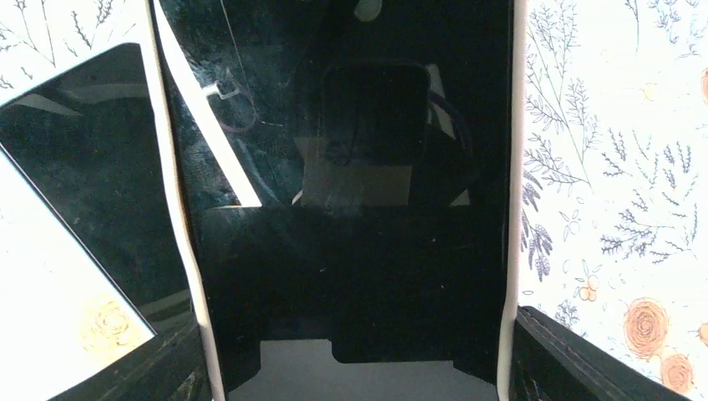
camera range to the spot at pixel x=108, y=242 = 148 mm.
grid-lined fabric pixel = No grid-lined fabric in view.
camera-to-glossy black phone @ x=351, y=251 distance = 81 mm.
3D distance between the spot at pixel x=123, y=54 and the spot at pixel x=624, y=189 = 291 mm.
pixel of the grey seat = Not found.
